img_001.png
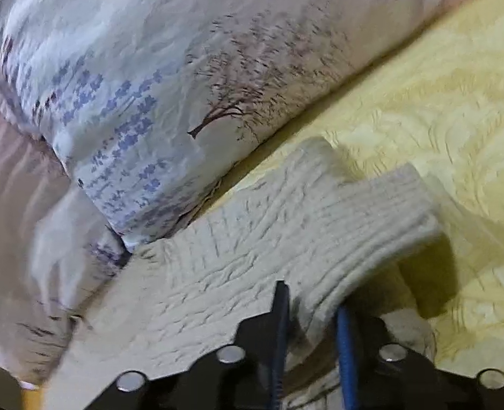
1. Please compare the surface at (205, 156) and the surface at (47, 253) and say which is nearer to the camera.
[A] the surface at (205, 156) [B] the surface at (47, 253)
A
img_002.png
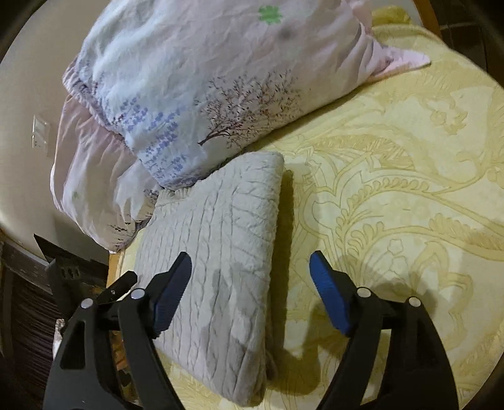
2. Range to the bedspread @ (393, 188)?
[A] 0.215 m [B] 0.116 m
B
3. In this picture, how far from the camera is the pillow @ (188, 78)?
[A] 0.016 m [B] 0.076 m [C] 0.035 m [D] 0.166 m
D
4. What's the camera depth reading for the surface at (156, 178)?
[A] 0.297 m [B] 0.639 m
A
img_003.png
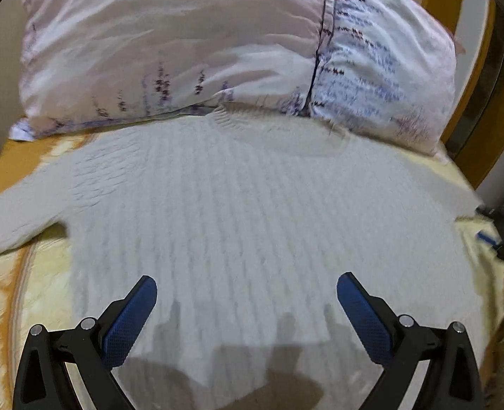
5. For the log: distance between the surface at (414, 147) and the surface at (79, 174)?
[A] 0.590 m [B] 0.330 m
A
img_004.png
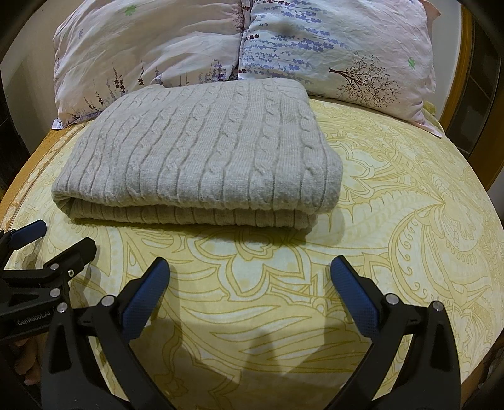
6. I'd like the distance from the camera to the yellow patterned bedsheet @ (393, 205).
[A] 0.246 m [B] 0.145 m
B
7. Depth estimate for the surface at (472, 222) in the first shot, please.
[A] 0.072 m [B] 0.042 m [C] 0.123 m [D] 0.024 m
C
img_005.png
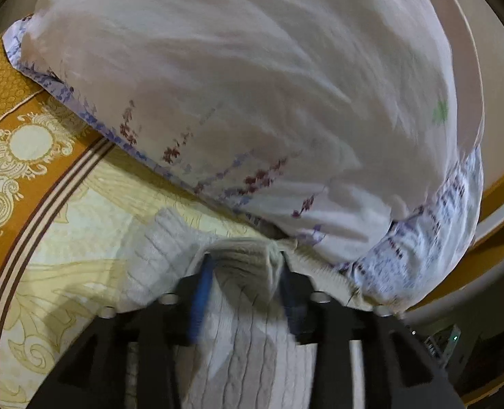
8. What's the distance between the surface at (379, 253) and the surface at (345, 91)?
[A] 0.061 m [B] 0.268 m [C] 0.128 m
B
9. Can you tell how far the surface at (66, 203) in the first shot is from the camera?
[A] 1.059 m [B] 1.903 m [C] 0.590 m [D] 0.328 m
D
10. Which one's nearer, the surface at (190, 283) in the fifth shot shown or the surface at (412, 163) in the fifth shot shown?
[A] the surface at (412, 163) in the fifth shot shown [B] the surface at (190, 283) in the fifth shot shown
B
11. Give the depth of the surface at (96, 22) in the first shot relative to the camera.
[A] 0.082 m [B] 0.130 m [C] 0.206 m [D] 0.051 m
C
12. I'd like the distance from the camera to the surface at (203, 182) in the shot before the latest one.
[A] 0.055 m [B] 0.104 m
B
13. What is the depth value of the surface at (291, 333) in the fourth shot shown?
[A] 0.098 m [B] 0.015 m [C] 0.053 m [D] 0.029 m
A
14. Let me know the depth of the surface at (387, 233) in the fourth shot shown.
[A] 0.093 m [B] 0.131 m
B
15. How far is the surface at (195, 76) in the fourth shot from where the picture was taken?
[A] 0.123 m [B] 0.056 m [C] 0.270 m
C
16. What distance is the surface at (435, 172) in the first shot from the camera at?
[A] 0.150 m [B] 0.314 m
A
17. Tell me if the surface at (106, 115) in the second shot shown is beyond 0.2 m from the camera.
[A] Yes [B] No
A
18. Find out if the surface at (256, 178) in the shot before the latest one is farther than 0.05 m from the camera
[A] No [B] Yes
B
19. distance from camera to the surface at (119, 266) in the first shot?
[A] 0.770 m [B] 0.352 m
B
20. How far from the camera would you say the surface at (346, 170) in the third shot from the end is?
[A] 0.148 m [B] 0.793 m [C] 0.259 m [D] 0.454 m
C
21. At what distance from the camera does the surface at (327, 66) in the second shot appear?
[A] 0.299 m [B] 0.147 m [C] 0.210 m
B
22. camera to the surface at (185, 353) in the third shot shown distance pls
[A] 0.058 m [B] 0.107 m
B
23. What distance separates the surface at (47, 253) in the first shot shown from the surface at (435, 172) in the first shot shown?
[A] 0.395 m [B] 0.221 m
A
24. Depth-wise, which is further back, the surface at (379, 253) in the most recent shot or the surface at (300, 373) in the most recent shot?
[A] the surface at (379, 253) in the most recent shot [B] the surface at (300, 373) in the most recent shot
A
